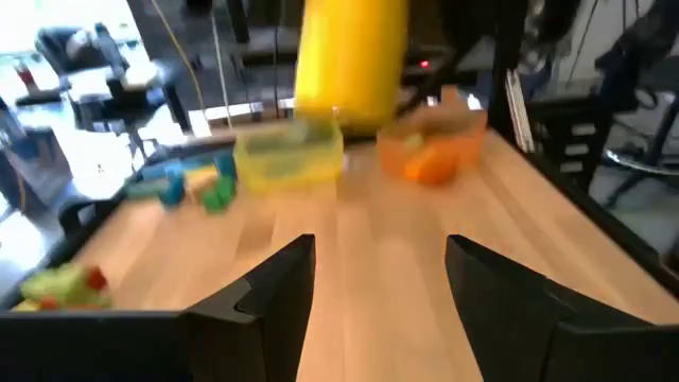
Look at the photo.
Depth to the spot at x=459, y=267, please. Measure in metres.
0.096 metres

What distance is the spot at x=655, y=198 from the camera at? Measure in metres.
1.710 metres

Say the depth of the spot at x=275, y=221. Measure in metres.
0.509 metres

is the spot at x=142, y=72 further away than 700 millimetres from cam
yep

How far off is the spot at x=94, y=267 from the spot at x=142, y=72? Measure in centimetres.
178.9 centimetres

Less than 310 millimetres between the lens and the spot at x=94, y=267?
nope

